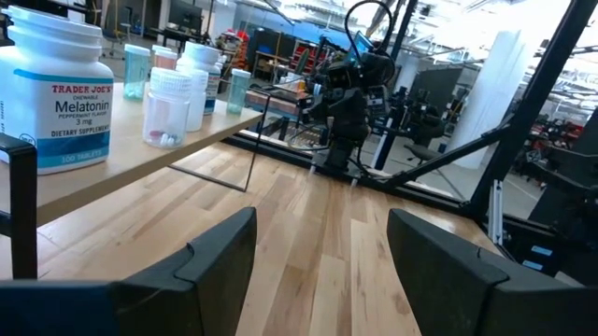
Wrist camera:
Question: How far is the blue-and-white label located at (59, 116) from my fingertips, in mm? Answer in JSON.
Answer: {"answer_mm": 156}

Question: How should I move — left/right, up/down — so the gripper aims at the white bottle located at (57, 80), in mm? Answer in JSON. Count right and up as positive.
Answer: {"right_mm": -136, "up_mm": 46}

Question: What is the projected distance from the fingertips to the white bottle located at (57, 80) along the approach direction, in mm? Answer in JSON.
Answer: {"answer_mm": 64}

